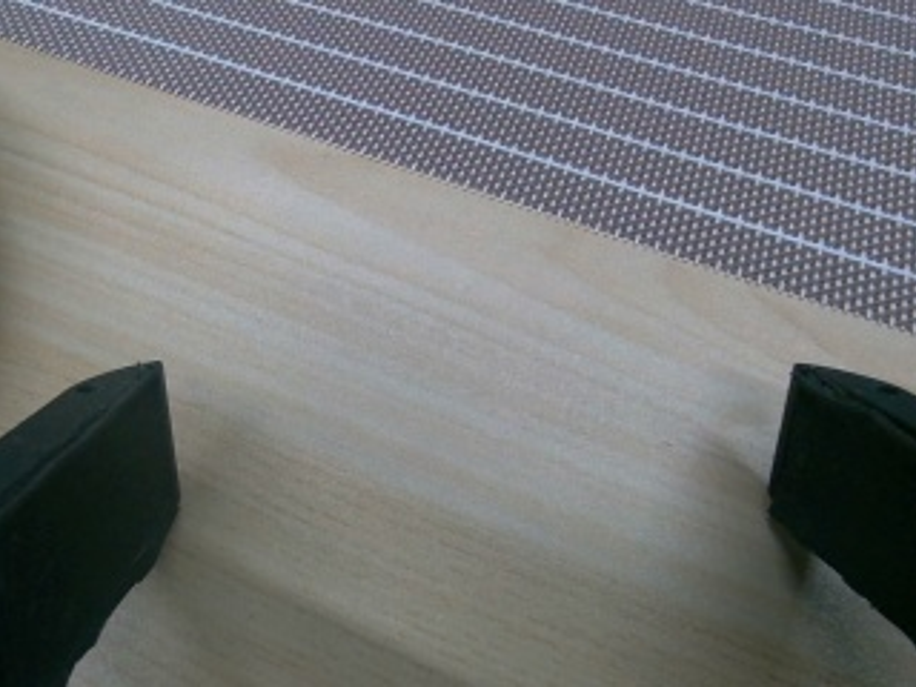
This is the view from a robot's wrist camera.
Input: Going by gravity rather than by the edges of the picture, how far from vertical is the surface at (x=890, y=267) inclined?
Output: about 89 degrees
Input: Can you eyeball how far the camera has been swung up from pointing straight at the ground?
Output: about 27 degrees
